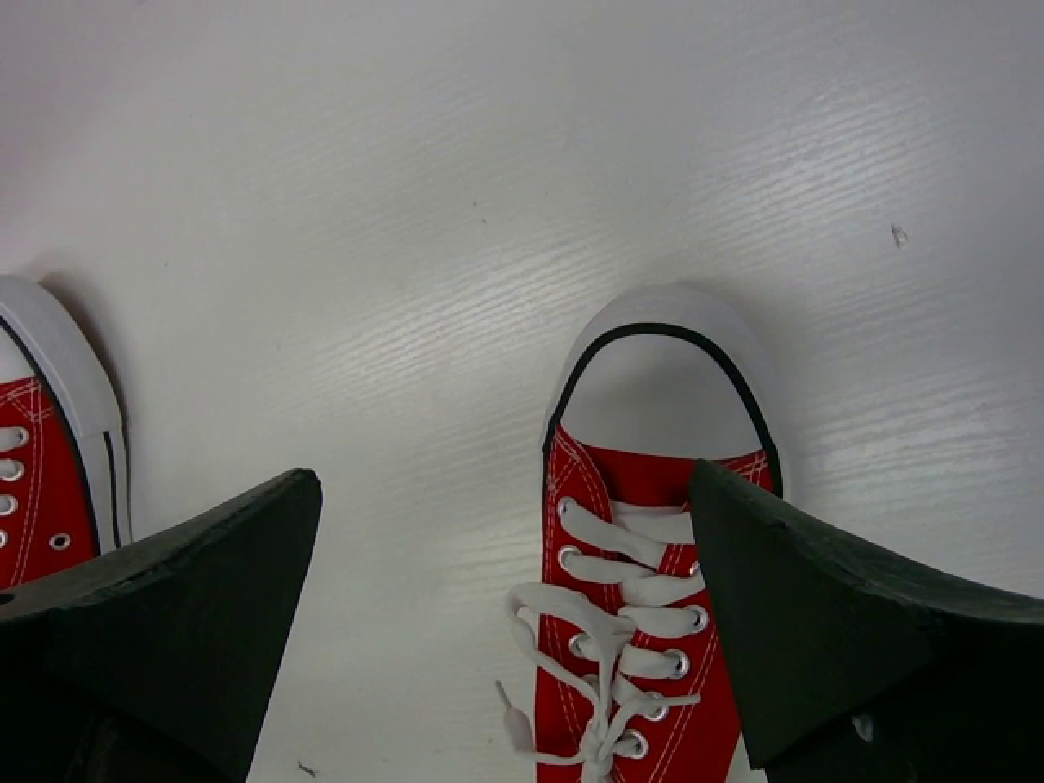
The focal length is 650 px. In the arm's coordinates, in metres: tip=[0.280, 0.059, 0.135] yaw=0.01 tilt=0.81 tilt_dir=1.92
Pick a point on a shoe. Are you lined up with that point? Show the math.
Shoe: pixel (664, 384)
Spot straight below the gripper: (577, 429)
Gap right in the image: about 0.028 m
Gap up in the image: about 0.016 m
Image right, in the arm's axes = (cos(yaw), sin(yaw)) = (cos(0.01), sin(0.01)) = (1.000, 0.010)
Image up, in the arm's axes = (-sin(yaw), cos(yaw)) = (-0.010, 1.000)
Move = gap right * image right + gap up * image up = 0.028 * (1.000, 0.010) + 0.016 * (-0.010, 1.000) = (0.028, 0.016) m
Goal = tip + move = (0.280, 0.059) + (0.028, 0.016) = (0.308, 0.075) m
Length of the move = sqrt(0.028^2 + 0.016^2) = 0.032 m
Lined up (within 0.02 m)? 0.032 >= 0.02, so no
